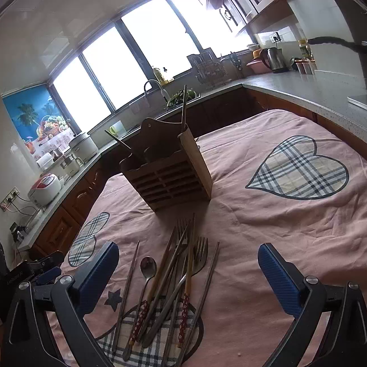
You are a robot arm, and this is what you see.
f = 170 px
Could you estimate how far the wooden holder seen at (168, 181) is from the camera in centimetres? Roughly is fine. Approx. 33 cm.
Give the depth of the worktop seen at (310, 226) relative to the camera. [centimetres] Roughly is fine. Approx. 18 cm.
Please tell me the depth of the spot at (245, 106) as seen from the camera. [centimetres] Roughly is fine. Approx. 120 cm.
What's the distance between the utensils seen at (178, 288) and the worktop seen at (310, 226) in centimetres? Roughly is fine. Approx. 20 cm.
